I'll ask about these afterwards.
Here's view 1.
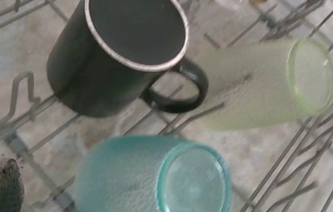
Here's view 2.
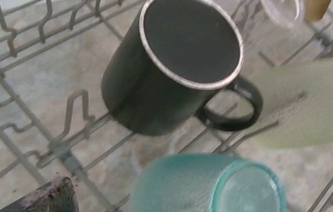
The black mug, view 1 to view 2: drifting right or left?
Right

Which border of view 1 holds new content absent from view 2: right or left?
Right

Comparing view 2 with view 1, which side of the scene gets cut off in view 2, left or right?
Right

